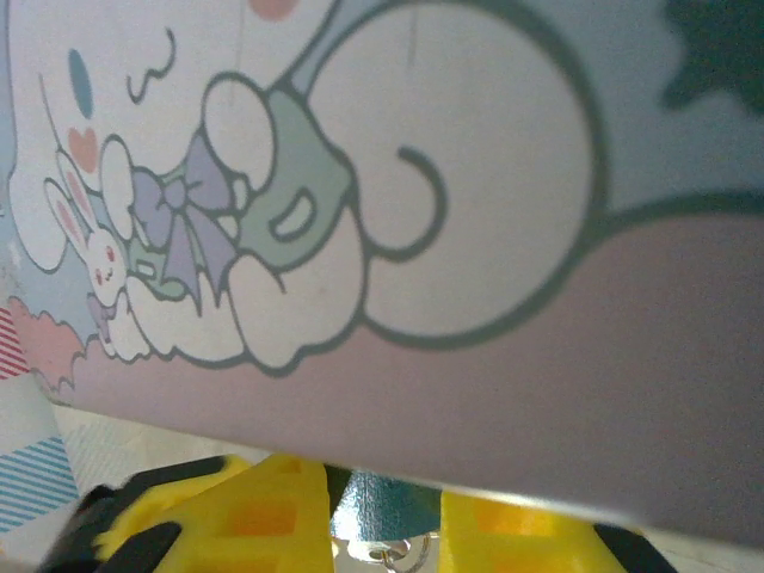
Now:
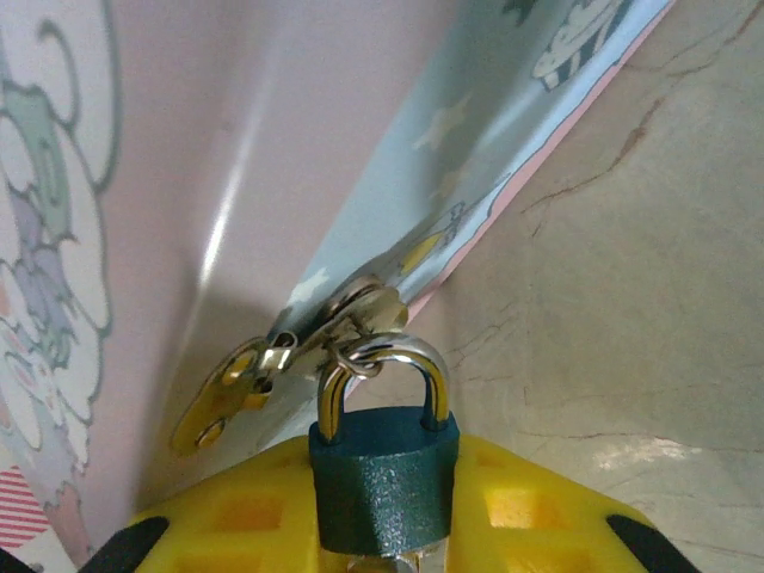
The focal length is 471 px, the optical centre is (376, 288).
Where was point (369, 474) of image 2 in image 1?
moved
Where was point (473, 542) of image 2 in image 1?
moved
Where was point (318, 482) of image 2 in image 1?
on the gripper
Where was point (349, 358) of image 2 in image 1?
moved
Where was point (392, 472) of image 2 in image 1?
moved
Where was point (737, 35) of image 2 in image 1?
out of view
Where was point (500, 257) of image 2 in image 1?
hidden
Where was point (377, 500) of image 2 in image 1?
on the gripper
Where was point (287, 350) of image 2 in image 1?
moved
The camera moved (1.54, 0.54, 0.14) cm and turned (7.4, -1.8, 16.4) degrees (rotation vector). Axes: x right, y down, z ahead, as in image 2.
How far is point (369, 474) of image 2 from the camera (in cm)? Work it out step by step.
In image 1: it moved, so can't triangulate
Depth ≈ 7.2 cm
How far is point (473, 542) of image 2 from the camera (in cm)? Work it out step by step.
In image 1: it moved, so can't triangulate
Depth ≈ 5.7 cm
